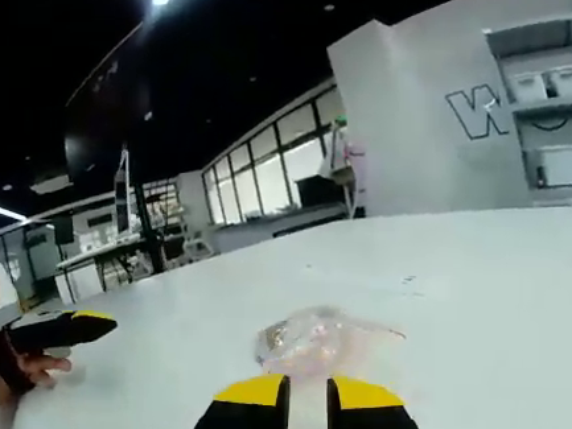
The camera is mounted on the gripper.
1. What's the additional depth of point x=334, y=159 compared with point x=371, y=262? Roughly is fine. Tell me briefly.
Roughly 212 cm.
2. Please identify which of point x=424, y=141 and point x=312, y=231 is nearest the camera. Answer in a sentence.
Point x=312, y=231 sits closer.
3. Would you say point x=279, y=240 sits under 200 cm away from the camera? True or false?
true
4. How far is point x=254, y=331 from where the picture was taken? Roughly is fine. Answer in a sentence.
The depth is 25 cm.
